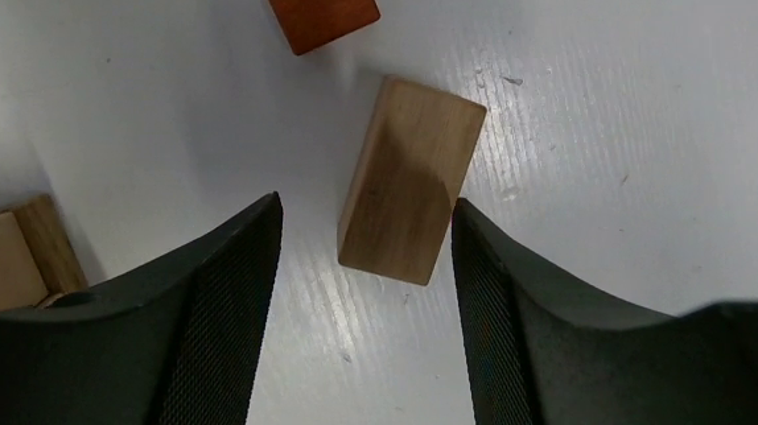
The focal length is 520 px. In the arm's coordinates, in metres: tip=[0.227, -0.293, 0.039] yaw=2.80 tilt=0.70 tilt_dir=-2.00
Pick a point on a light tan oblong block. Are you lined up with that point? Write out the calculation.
Light tan oblong block: pixel (411, 180)
Going straight down, the gripper lands at: (364, 201)
Gap right in the picture ≈ 0.014 m
Gap up in the picture ≈ 0.006 m
Picture right, in the arm's axes = (cos(yaw), sin(yaw)) = (cos(2.80), sin(2.80)) = (-0.942, 0.335)
Picture up, in the arm's axes = (-sin(yaw), cos(yaw)) = (-0.335, -0.942)
Move = gap right · picture right + gap up · picture up = 0.014 · (-0.942, 0.335) + 0.006 · (-0.335, -0.942) = (-0.015, -0.001) m
Goal = tip + move = (0.227, -0.293) + (-0.015, -0.001) = (0.212, -0.294) m
Length of the move = √((-0.015)² + (-0.001)²) = 0.015 m
Lined up (within 0.02 m)? 0.015 < 0.02, so yes
